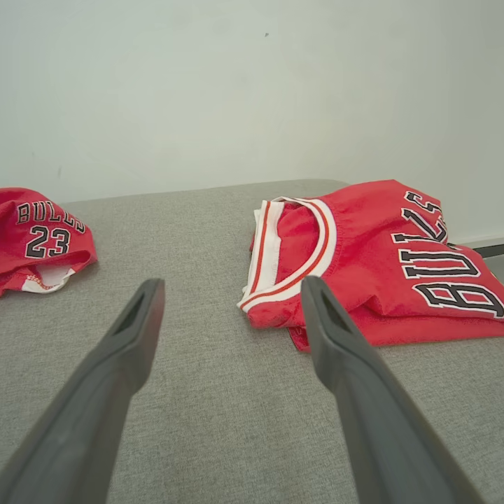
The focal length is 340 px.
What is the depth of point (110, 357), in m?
0.08
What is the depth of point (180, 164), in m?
0.64
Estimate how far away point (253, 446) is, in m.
0.19
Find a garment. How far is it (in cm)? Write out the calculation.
Pixel: (358, 236)
Edge pixels: (248, 272), (478, 256)
Size in pixels = sqrt((478 - 248)**2 + (272 - 256)**2) = 231 px
Physical size ~ 19.4 cm
Depth = focal length * physical size / size in pixels = 340 * 19.4 / 231 = 28.6 cm
